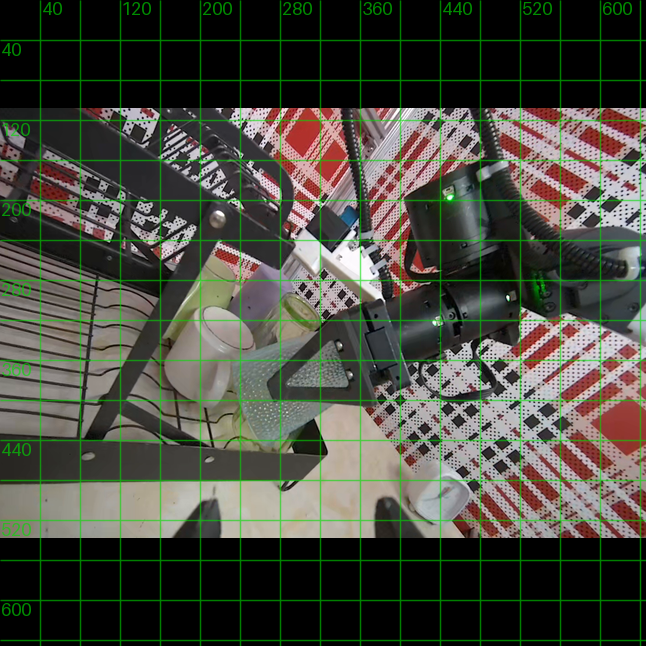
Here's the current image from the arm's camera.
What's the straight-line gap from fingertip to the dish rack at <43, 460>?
21.0 centimeters.

